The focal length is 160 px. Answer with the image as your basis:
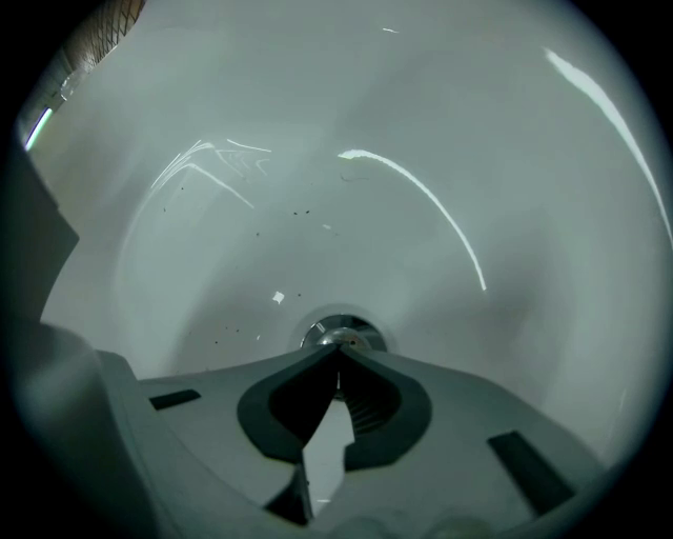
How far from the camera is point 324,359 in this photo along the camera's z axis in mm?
89

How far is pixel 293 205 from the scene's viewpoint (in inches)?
6.34

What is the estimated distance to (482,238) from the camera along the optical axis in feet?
0.392

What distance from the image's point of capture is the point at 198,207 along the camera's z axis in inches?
7.37

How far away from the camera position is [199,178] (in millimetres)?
193

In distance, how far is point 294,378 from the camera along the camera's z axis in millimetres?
64

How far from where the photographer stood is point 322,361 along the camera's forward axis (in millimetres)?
87
